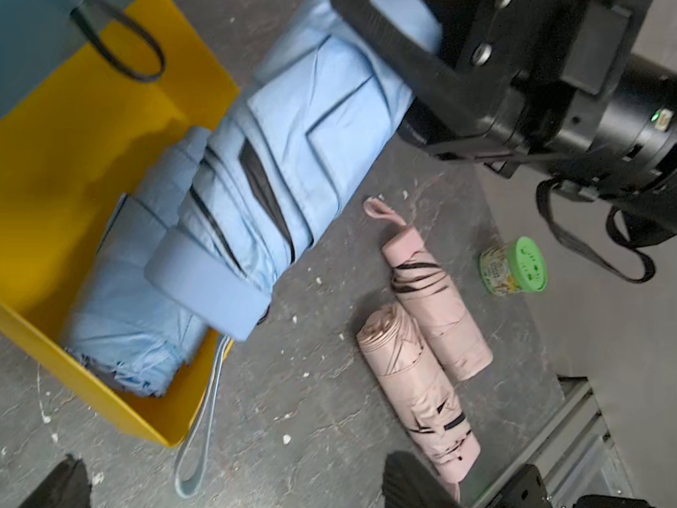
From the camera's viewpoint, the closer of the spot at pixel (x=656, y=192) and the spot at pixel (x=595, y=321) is the spot at pixel (x=656, y=192).
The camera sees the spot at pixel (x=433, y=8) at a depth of twenty centimetres.
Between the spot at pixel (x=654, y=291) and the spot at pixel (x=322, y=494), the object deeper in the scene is the spot at pixel (x=654, y=291).
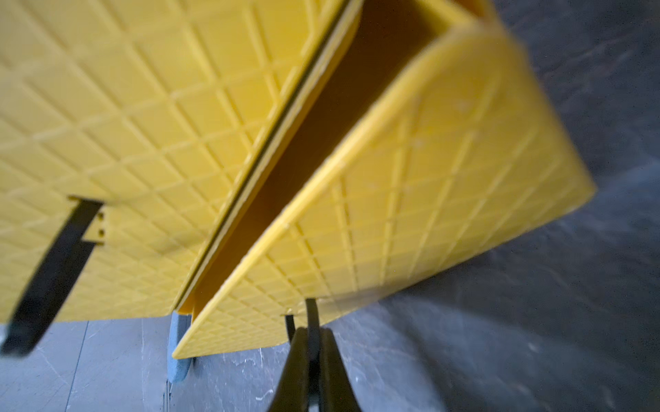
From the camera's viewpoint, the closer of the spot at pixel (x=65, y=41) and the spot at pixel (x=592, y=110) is the spot at pixel (x=65, y=41).
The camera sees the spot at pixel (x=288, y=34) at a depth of four centimetres.
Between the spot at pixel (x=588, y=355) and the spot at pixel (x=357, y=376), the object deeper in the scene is the spot at pixel (x=357, y=376).
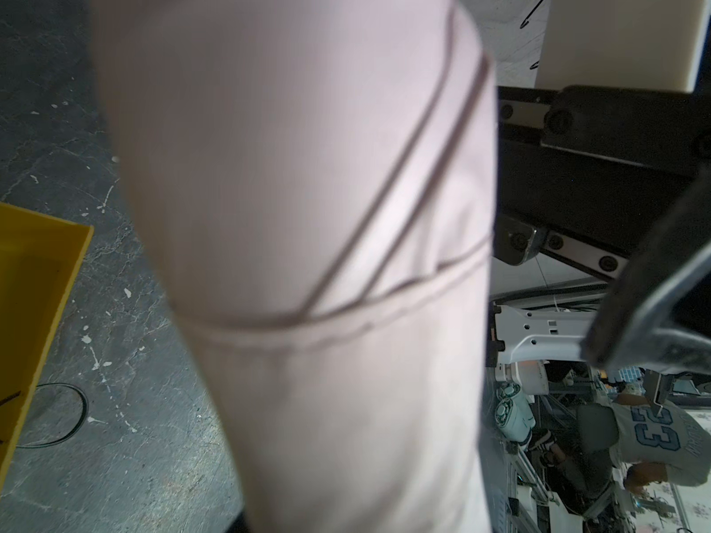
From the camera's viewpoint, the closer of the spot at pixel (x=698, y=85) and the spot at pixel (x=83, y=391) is the spot at pixel (x=698, y=85).
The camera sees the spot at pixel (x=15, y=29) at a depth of twenty-one centimetres.
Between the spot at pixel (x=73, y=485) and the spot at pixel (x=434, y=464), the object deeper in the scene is the spot at pixel (x=73, y=485).
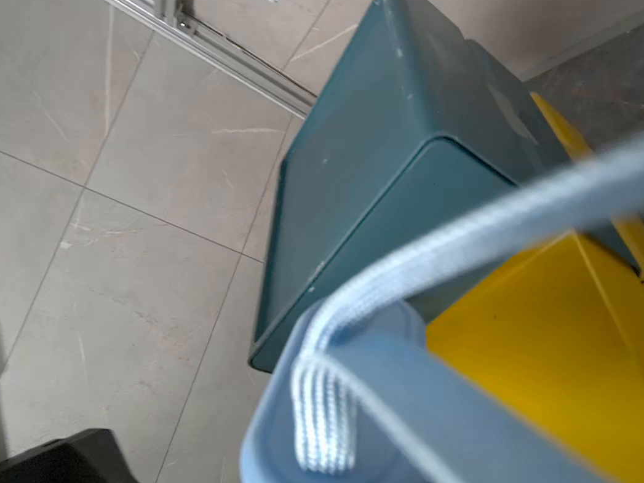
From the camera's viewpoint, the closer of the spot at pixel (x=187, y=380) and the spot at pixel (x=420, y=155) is the spot at pixel (x=420, y=155).
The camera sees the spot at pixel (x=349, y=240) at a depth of nineteen centimetres.
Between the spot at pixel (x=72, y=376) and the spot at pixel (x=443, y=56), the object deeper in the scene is the spot at pixel (x=72, y=376).
